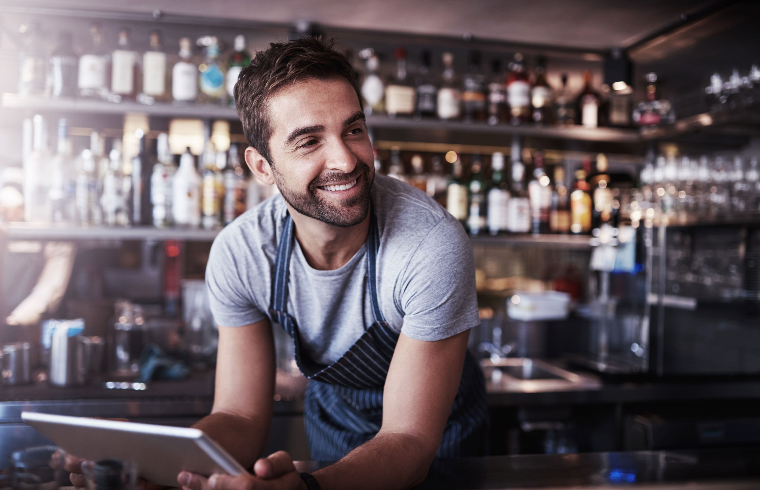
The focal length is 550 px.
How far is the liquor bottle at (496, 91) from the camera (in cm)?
212.9
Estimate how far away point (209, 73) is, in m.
1.927
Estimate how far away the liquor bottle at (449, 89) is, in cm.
204.9
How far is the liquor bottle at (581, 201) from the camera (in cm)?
220.1
